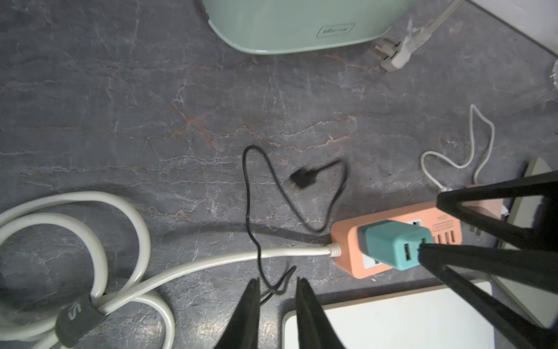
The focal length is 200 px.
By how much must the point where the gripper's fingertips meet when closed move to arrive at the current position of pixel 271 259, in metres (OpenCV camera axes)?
(-0.006, 0.029, 0.104)

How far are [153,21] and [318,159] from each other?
0.662 feet

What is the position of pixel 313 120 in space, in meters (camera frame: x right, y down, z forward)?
(0.041, -0.059, 0.220)

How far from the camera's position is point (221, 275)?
18.5 centimetres

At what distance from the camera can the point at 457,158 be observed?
0.933ft

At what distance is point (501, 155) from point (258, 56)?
40.7cm

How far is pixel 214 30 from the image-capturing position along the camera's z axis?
6.97 inches

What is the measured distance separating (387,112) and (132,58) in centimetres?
28.1

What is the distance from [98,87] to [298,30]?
0.586 ft

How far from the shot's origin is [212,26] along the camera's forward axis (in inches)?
6.88

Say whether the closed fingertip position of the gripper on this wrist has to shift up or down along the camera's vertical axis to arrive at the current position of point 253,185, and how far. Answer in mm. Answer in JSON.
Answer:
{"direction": "up", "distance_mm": 42}

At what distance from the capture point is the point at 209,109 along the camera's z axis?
0.621 feet

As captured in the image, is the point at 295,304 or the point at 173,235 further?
the point at 295,304

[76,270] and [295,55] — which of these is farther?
[295,55]

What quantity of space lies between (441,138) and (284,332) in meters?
0.309

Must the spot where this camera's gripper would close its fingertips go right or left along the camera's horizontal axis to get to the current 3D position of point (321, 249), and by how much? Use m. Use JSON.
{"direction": "right", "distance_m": 0.045}

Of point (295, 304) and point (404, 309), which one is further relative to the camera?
point (404, 309)

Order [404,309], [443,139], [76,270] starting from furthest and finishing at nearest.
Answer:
[443,139], [404,309], [76,270]

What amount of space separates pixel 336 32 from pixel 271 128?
0.108 metres

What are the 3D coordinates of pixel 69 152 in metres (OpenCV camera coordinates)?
(-0.168, -0.018, 0.158)

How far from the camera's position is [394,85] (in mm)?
257

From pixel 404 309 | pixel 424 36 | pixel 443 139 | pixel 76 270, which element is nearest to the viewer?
pixel 76 270

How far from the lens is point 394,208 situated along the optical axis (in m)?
0.247

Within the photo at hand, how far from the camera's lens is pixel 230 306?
0.611 feet

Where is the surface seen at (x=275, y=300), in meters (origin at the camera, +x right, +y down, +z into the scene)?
(-0.002, 0.119, 0.199)

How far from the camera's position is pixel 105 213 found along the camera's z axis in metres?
0.163

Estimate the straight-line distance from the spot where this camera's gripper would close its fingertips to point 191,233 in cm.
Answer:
11.5
